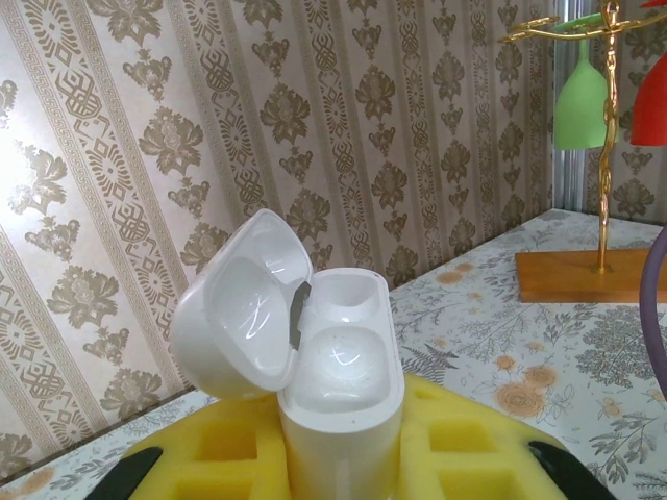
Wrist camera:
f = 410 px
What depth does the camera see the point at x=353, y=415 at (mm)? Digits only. 61
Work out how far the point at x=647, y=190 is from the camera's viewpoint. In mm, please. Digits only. 719
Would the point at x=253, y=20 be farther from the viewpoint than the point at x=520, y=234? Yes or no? No.
